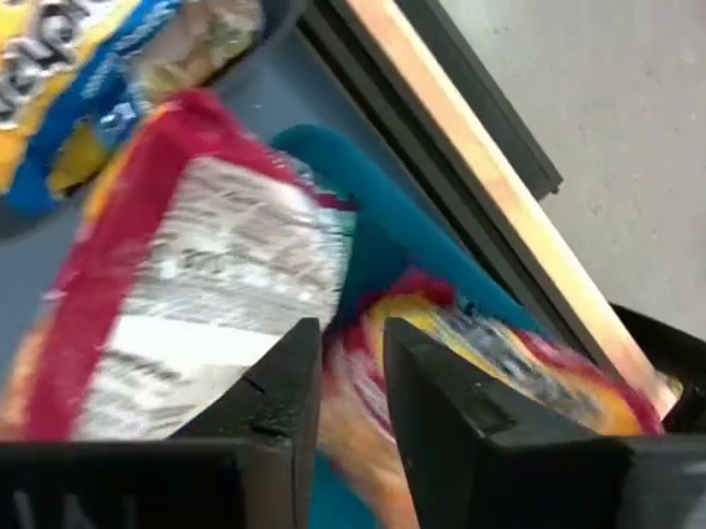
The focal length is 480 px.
the spot at pixel (399,325) observed depth = 4.0 in
closest to lens, the spot at pixel (55,152) or the spot at pixel (681,127) = The spot at pixel (55,152)
distance from the spot at pixel (399,168) to the spot at pixel (399,325) = 5.6 in
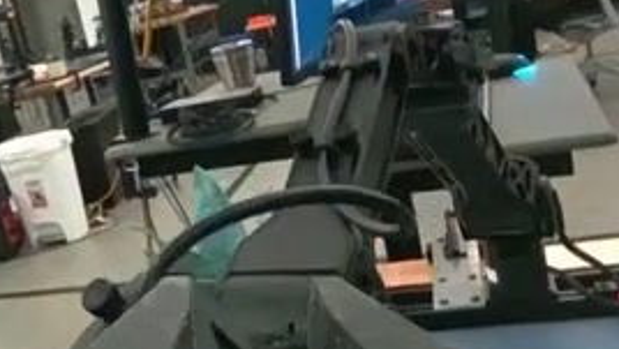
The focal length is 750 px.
the spot at pixel (174,301) observed depth = 3.7 in
closest to lens, the spot at pixel (329,248) or the spot at pixel (40,250) = The spot at pixel (329,248)
distance from the spot at pixel (40,250) to the spot at pixel (264,156) = 130.4 in
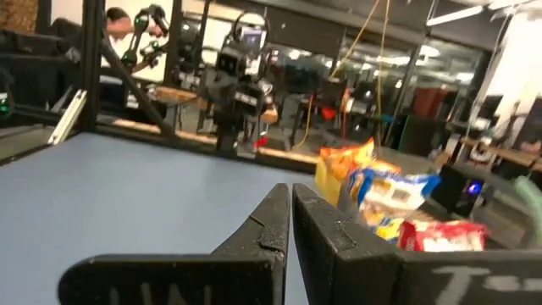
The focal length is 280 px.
the spot at pixel (189,219) observed depth = 18.7 in
closest to lens, the spot at pixel (333,225) or the spot at pixel (392,33) = The spot at pixel (333,225)
distance from the spot at pixel (392,33) to the spot at pixel (41,251) = 157.0 in
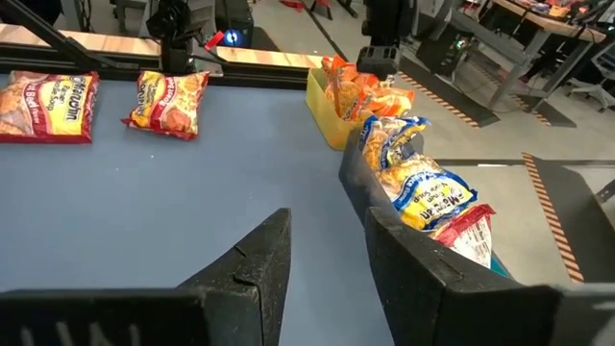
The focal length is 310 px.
the spot at pixel (322,221) observed depth = 17.0 in
closest to lens, the spot at pixel (553,127) or the spot at pixel (594,63) = The spot at pixel (553,127)
distance from the spot at pixel (581,16) to the spot at pixel (339,21) = 90.9 in
